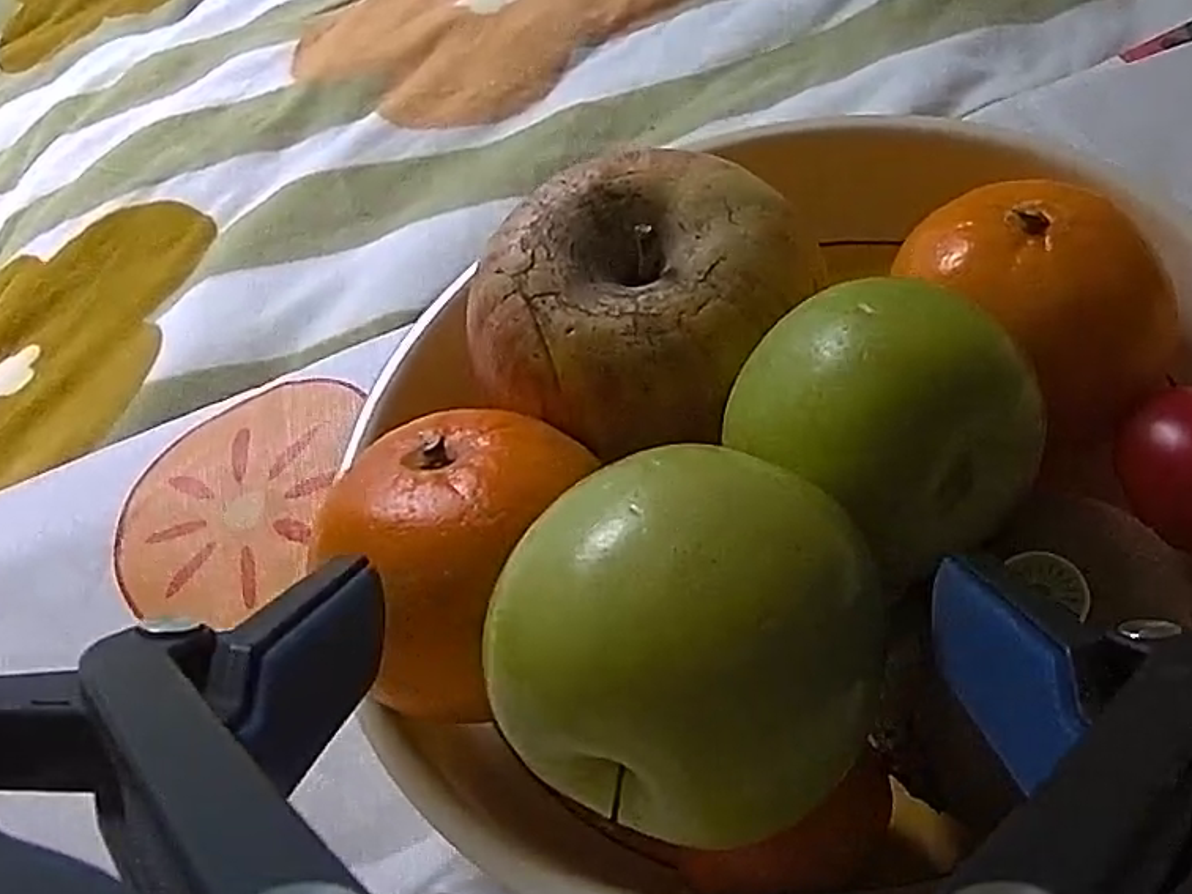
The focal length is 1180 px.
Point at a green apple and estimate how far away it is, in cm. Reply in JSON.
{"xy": [686, 644], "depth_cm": 13.6}
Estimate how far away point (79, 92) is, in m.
0.87
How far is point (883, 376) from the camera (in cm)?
17.9
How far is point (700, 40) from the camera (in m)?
0.73
